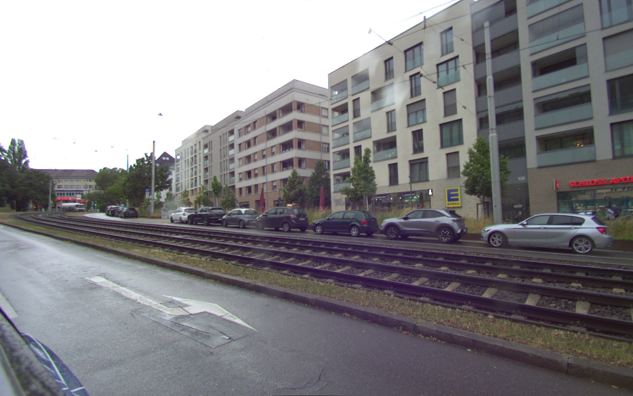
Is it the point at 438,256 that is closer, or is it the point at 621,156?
the point at 438,256

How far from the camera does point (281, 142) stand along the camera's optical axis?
53318 mm

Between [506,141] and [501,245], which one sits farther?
[506,141]

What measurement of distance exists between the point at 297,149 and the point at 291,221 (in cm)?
3111

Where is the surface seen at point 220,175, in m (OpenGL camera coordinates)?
(-20.13, 4.67, -72.86)

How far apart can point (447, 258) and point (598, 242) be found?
620 cm

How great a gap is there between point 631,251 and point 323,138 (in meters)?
44.4

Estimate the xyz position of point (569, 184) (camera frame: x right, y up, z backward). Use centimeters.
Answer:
(1828, 83, -2335)

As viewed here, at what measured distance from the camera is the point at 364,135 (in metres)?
38.9

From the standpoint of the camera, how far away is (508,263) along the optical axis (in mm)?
8843

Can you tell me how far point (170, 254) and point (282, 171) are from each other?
4484cm

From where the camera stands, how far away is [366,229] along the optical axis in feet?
57.6

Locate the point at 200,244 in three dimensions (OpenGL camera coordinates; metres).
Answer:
(-4.39, -1.80, -12.96)

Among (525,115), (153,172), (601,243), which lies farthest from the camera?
(153,172)

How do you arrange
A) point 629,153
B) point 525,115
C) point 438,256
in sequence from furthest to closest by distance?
point 525,115, point 629,153, point 438,256

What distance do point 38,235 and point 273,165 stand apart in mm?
39983

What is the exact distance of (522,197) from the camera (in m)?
29.4

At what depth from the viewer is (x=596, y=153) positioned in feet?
72.9

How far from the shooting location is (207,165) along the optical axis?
79.0 meters

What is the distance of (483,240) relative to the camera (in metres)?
13.9

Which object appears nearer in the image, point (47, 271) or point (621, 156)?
point (47, 271)

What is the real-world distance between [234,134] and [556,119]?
5530 cm

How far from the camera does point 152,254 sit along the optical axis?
918cm
